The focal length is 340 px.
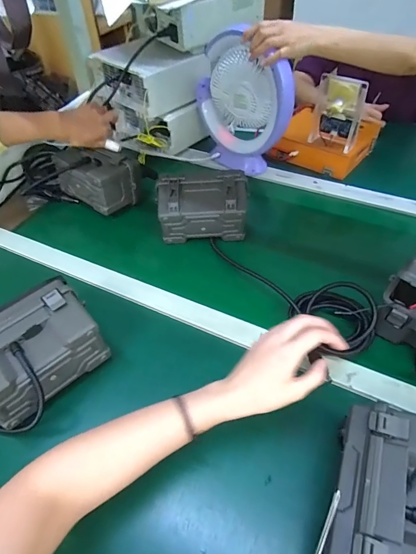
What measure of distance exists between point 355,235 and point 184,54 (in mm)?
669

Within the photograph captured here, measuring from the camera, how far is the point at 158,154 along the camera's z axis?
0.864 metres

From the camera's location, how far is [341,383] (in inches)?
18.65

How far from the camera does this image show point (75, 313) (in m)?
0.450

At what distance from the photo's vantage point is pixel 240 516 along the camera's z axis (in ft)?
1.238

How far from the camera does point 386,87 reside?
3.034ft

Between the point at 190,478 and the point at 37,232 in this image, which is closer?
the point at 190,478

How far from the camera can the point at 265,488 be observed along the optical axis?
39.7 cm

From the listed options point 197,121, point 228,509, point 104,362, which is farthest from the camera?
point 197,121

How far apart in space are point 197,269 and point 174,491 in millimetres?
512

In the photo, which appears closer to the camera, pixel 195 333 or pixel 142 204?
pixel 195 333

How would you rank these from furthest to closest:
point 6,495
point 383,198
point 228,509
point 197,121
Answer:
point 197,121 > point 383,198 > point 228,509 > point 6,495

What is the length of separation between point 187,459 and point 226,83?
73.9 cm

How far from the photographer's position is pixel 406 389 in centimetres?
47.6

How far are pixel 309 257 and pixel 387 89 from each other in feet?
1.609

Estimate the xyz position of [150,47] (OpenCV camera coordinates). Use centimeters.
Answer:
(-12.4, -48.9, 76.0)

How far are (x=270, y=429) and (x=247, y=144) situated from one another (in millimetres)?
610

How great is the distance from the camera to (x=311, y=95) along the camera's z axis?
762 mm

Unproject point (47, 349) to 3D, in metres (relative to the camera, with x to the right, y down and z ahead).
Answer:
(-0.202, 0.092, 0.425)

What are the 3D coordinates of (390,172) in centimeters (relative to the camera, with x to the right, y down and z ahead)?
(49.4, -28.1, 96.4)

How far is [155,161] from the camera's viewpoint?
0.876 metres

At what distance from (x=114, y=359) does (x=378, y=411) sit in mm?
349

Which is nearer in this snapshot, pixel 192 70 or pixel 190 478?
pixel 190 478
